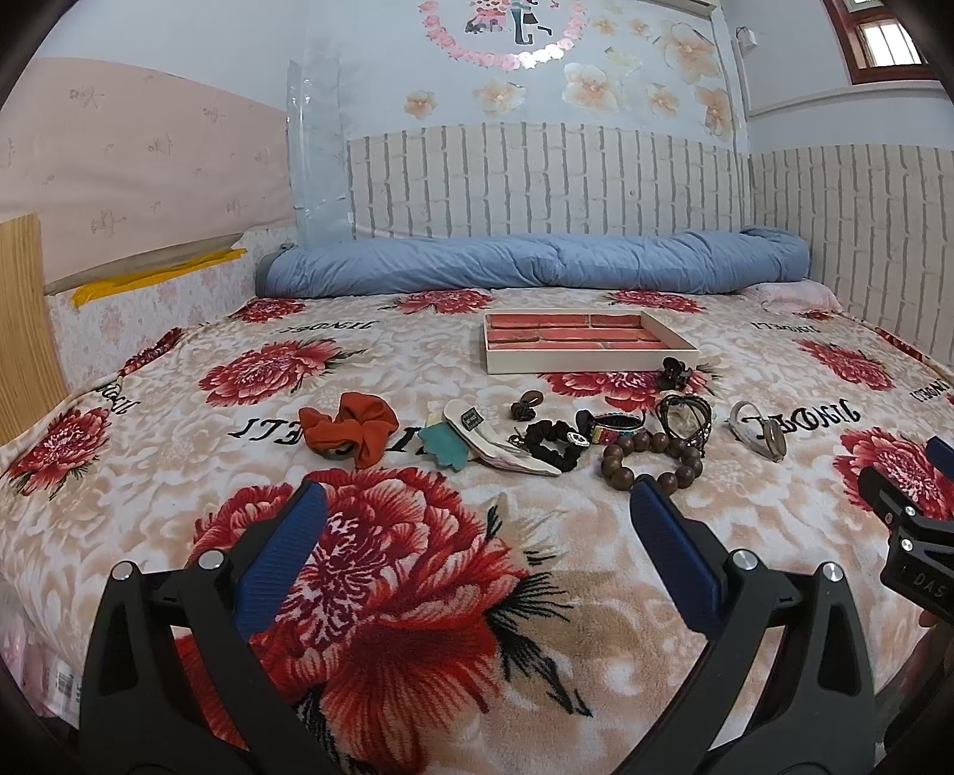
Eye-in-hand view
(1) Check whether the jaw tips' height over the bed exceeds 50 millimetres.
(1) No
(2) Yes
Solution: 2
